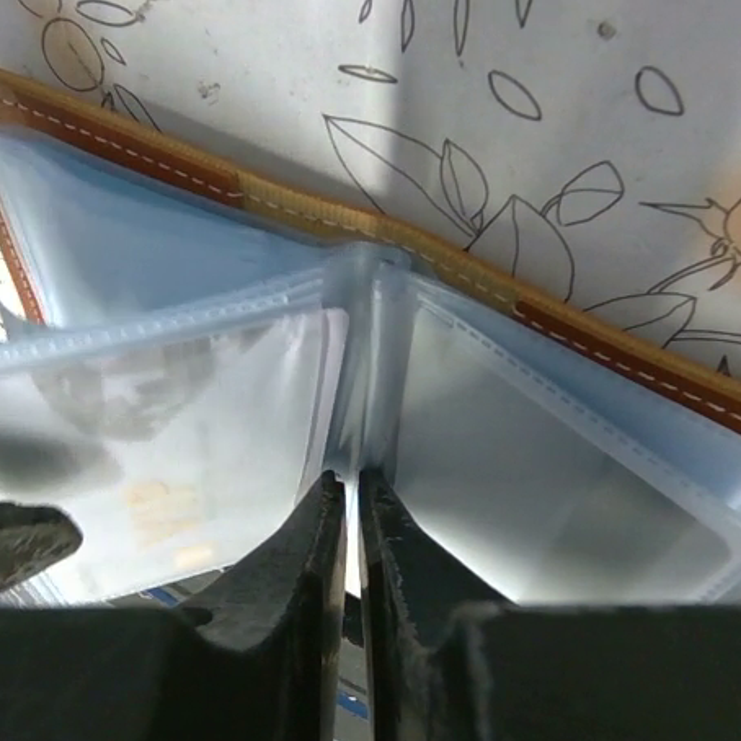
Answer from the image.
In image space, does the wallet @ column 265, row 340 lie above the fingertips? yes
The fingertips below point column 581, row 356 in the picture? yes
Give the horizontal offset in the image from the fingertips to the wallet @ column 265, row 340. 13 millimeters left
